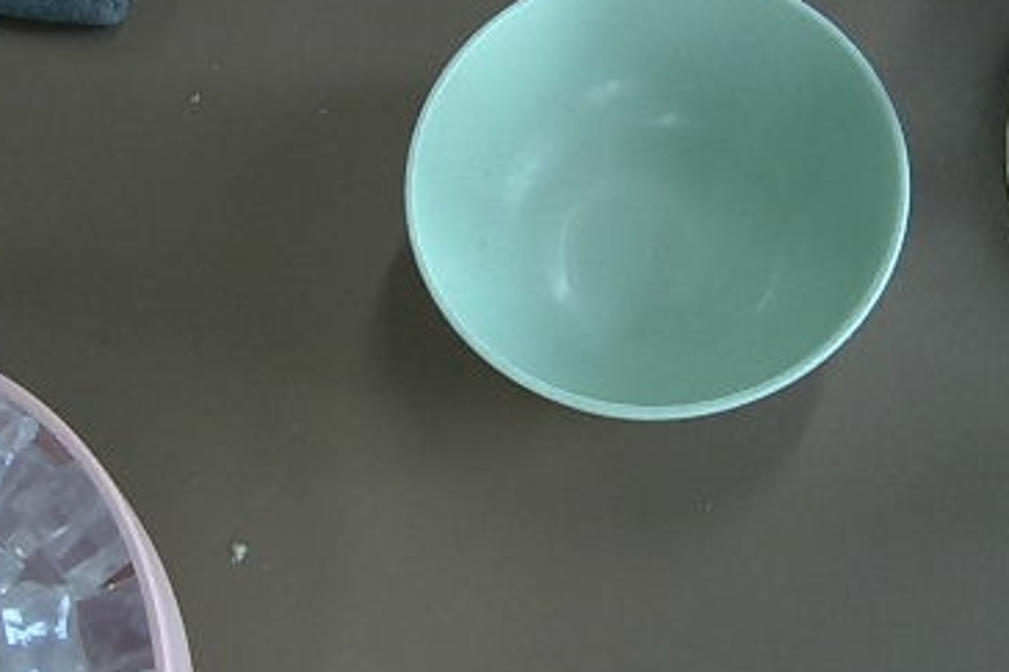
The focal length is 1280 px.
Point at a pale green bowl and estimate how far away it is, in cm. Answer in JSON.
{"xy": [659, 164], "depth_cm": 39.4}
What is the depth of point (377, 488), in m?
0.387
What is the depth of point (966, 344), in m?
0.375
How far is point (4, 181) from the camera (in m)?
0.444
